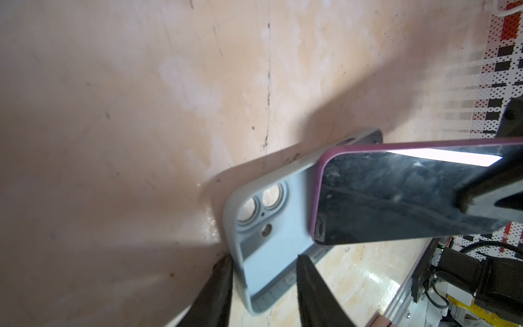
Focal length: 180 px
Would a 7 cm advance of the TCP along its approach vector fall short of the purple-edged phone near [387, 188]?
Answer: no
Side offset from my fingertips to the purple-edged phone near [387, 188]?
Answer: right 7 cm
